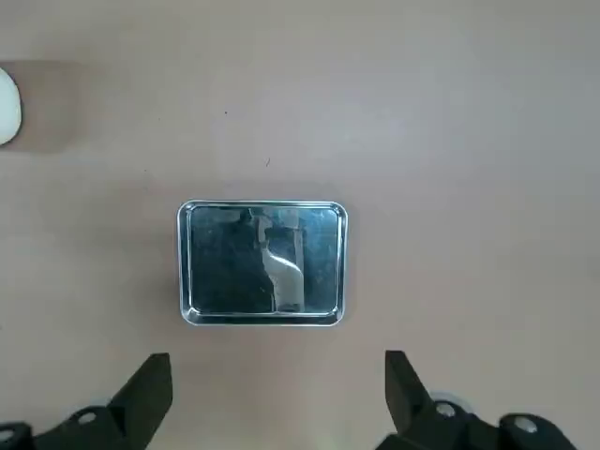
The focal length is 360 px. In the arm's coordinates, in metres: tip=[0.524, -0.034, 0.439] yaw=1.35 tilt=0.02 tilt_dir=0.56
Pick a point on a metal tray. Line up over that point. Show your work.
Metal tray: pixel (263, 262)
Spot straight below the gripper: (294, 227)
Offset right in the picture: about -0.049 m
Offset up in the picture: about -0.058 m
Picture right, in the arm's axes = (cos(yaw), sin(yaw)) = (cos(1.35), sin(1.35)) = (0.219, 0.976)
Picture up, in the arm's axes = (-sin(yaw), cos(yaw)) = (-0.976, 0.219)
Move = offset right * picture right + offset up * picture up = -0.049 * (0.219, 0.976) + (-0.058) * (-0.976, 0.219) = (0.046, -0.061) m
Goal = tip + move = (0.524, -0.034) + (0.046, -0.061) = (0.570, -0.095) m
Distance to move = sqrt(0.046^2 + (-0.061)^2) = 0.076 m
Lined up to begin with (within 0.02 m)? 0.076 >= 0.02, so no
